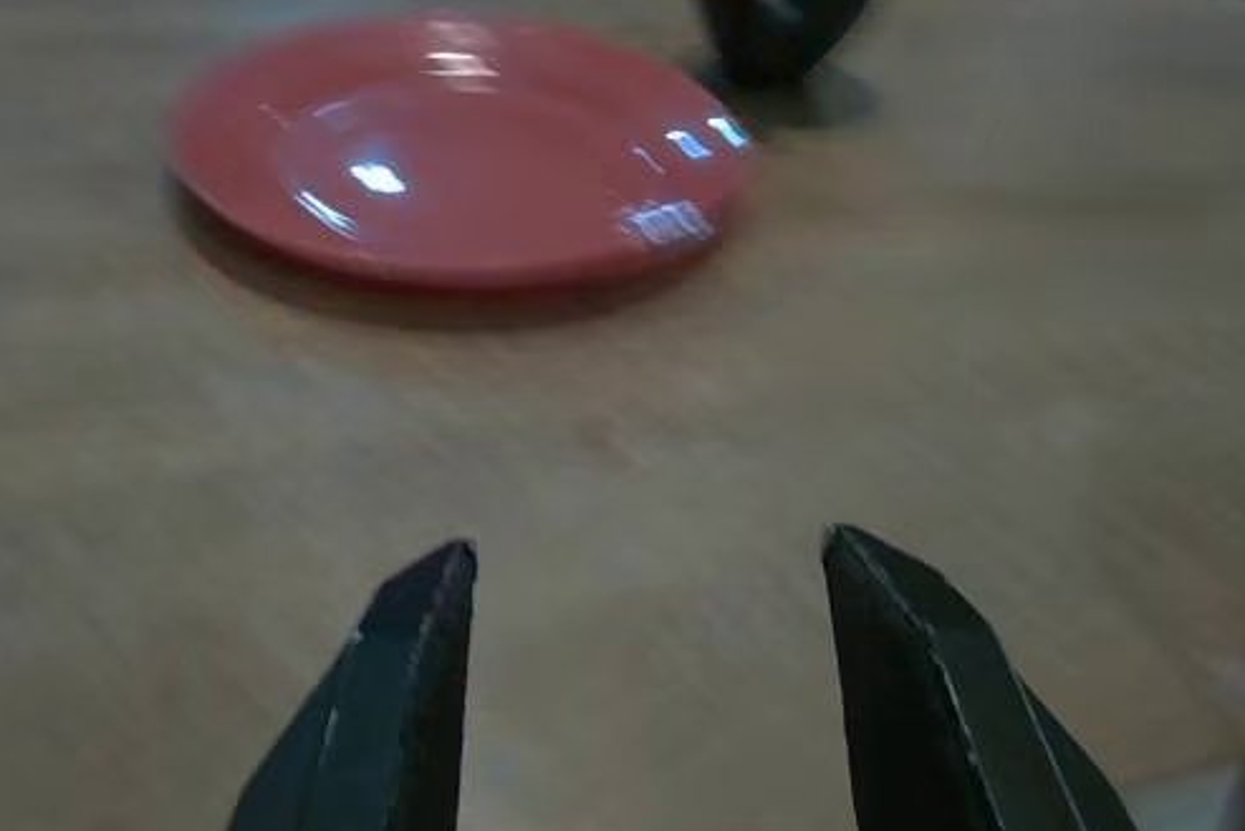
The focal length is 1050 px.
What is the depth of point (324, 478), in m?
0.26
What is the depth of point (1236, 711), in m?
0.23
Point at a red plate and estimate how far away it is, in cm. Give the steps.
Location: (463, 152)
Edges: (174, 129), (743, 176)
Apparent size = √((743 − 174)² + (176 − 129)²) = 571 px
True size ≈ 20.6 cm
Distance from the camera = focal length × true size / apparent size = 1050 × 20.6 / 571 = 37.9 cm
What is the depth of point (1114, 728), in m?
0.22
